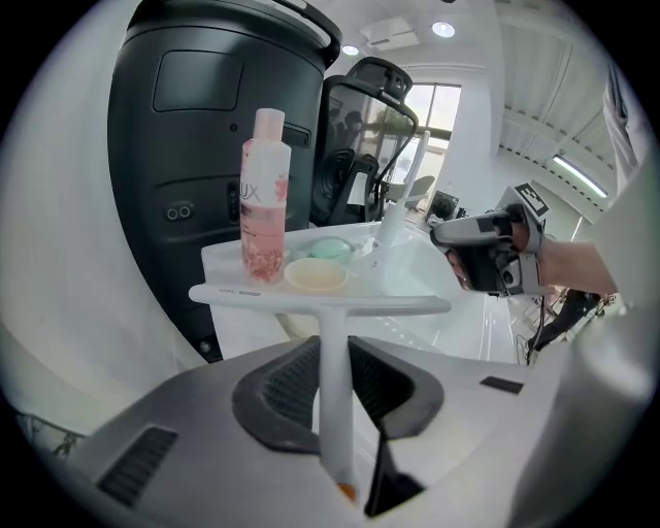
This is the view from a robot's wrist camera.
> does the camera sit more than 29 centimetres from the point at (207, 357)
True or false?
true
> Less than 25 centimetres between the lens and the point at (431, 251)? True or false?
false
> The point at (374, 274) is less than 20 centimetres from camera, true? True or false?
false
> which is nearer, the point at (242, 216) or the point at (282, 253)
the point at (242, 216)
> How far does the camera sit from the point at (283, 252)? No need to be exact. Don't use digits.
twenty-one centimetres
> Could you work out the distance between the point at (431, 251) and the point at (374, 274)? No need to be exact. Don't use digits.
twenty-eight centimetres
